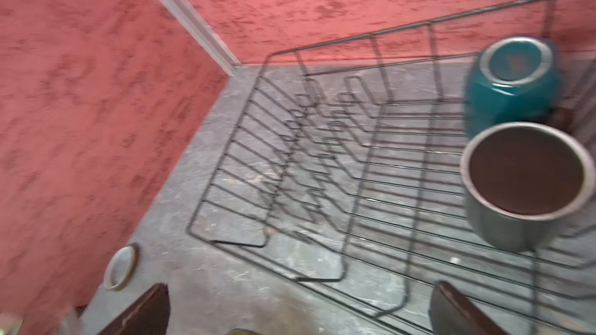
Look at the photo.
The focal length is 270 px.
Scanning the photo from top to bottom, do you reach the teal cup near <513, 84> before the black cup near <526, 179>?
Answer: yes
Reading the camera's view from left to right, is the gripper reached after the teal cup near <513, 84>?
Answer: no
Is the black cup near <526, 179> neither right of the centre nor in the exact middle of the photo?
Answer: no
